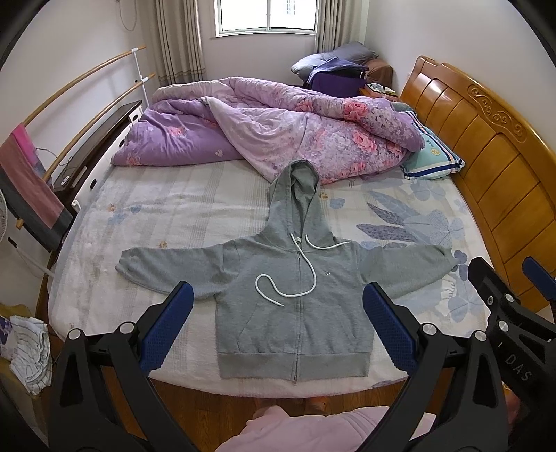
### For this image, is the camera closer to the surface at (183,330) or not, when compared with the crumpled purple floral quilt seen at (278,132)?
yep

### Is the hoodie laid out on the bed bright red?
No, it is grey.

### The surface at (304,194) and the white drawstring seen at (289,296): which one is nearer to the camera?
the white drawstring seen at (289,296)

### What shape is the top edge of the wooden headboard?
The top edge of the headboard is curved.

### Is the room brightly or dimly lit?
The room is brightly lit.

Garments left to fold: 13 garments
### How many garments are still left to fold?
There are 13 garments left to fold.

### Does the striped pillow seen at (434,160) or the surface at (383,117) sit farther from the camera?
the striped pillow seen at (434,160)

